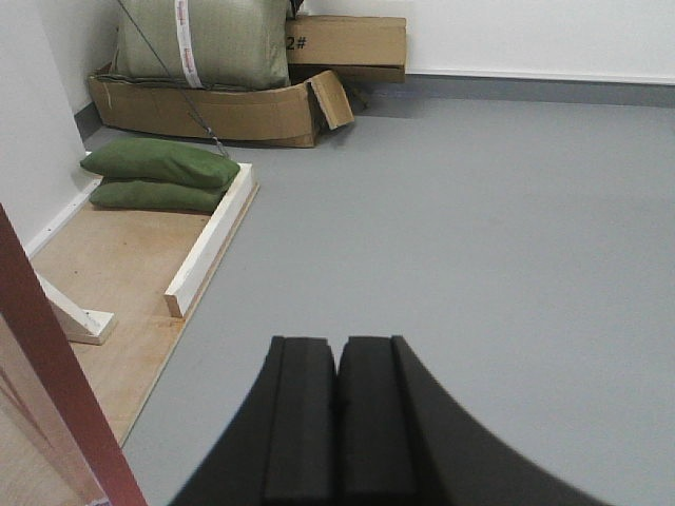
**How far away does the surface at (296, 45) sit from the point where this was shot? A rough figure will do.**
2.1 meters.

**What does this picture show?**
It shows a mostly bare grey floor in a room with white walls, with cardboard boxes, green sacks and a wooden platform on the left.

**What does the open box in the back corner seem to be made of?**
It seems to be made of brown cardboard.

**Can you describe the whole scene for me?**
A wide, empty grey floor stretches to a white wall with a grey skirting strip. On the left, a wooden platform with a white-painted edge holds two flat green sacks, and behind it a large green bundle rests in an open cardboard box. A dark gripper reaches in from the bottom of the view, and a reddish-brown post stands at the lower left.

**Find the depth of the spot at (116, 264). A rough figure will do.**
1.5 meters.

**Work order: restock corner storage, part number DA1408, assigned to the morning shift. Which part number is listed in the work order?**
The part number listed is DA1408.

